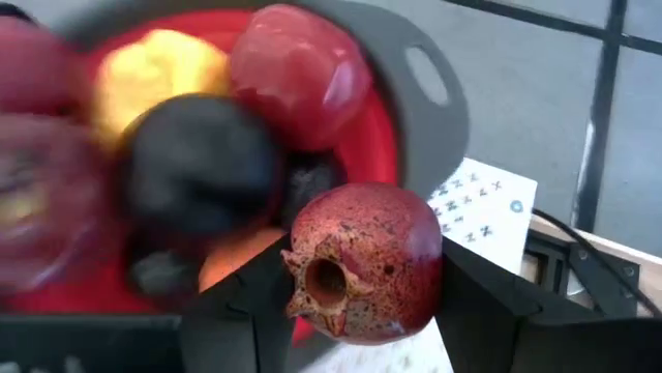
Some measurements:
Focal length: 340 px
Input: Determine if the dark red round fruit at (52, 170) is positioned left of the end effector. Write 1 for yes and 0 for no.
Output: 1
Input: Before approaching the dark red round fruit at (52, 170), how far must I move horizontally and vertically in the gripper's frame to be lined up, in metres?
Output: 0.106 metres to the left, 0.021 metres up
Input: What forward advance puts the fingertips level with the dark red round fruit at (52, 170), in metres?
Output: 0.013 metres
